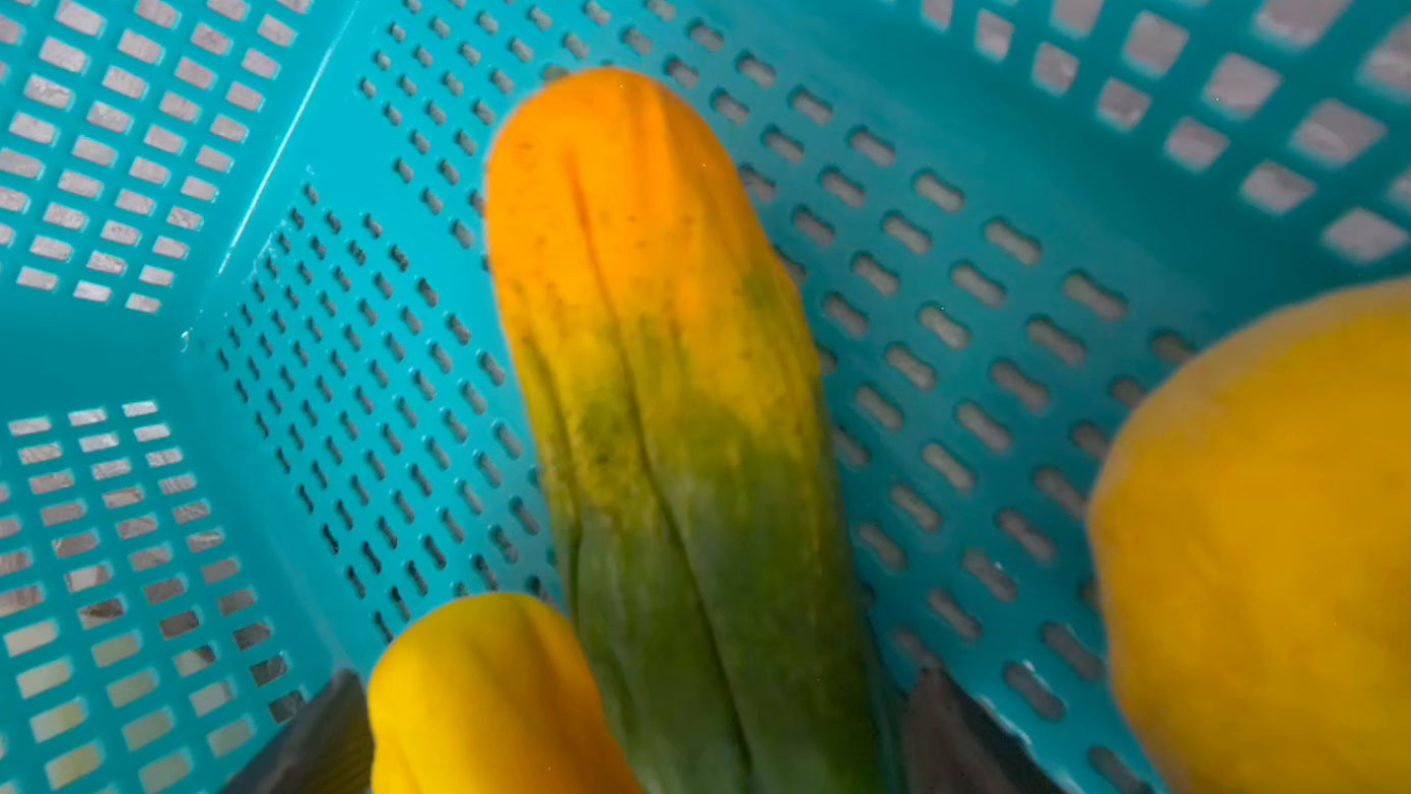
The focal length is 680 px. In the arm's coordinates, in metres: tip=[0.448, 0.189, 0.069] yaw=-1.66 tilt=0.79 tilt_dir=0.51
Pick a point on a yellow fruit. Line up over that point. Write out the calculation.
Yellow fruit: at (527, 781)
Where the gripper would land: (647, 692)
Error right in the image ≈ -0.023 m
Error up in the image ≈ -0.016 m
Image right, in the arm's axes = (cos(yaw), sin(yaw)) = (cos(-1.66), sin(-1.66)) = (-0.089, -0.996)
Image up, in the arm's axes = (-sin(yaw), cos(yaw)) = (0.996, -0.089)
Move = error right × image right + error up × image up = -0.023 × (-0.089, -0.996) + (-0.016) × (0.996, -0.089) = (-0.014, 0.024) m
Goal = tip + move = (0.448, 0.189) + (-0.014, 0.024) = (0.434, 0.213) m
Distance to move = √((-0.014)² + 0.024²) = 0.028 m
Lined up already (within 0.02 m)? 0.028 ≥ 0.02, so no
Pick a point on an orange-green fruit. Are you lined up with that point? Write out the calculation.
Orange-green fruit: at (663, 411)
Where the gripper would land: (647, 692)
Error right in the image ≈ 0.004 m
Error up in the image ≈ 0.038 m
Image right, in the arm's axes = (cos(yaw), sin(yaw)) = (cos(-1.66), sin(-1.66)) = (-0.089, -0.996)
Image up, in the arm's axes = (-sin(yaw), cos(yaw)) = (0.996, -0.089)
Move = error right × image right + error up × image up = 0.004 × (-0.089, -0.996) + 0.038 × (0.996, -0.089) = (0.037, -0.007) m
Goal = tip + move = (0.448, 0.189) + (0.037, -0.007) = (0.485, 0.182) m
Distance to move = √(0.037² + (-0.007)²) = 0.038 m
Lined up (within 0.02 m)? 0.038 ≥ 0.02, so no
